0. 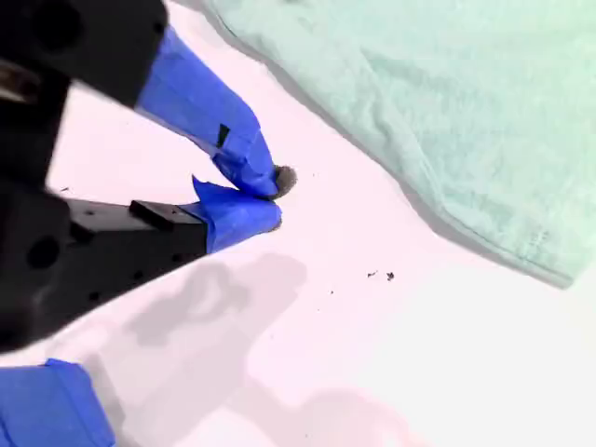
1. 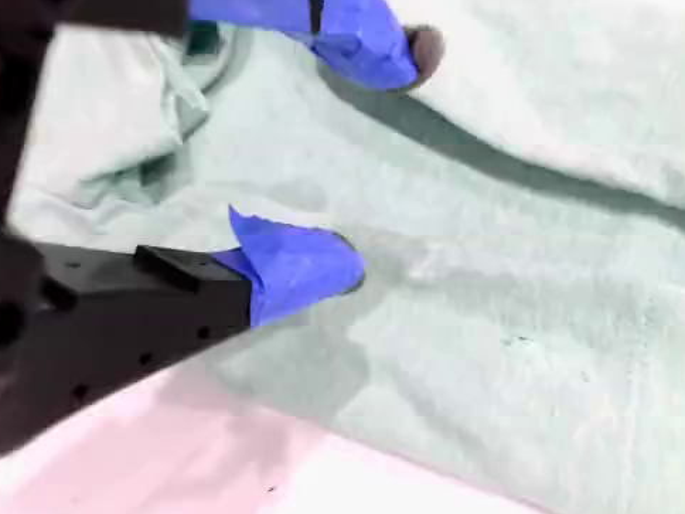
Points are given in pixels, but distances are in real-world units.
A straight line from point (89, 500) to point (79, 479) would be 7 millimetres long.
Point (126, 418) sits 185 millimetres from the camera.
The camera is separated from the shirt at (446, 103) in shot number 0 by 178 millimetres.
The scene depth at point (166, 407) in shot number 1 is 182 millimetres.
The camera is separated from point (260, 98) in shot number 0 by 203 millimetres.
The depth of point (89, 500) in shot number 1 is 177 millimetres.
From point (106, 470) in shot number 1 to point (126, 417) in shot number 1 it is 16 millimetres.
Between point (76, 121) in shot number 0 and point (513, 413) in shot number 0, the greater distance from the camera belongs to point (76, 121) in shot number 0.
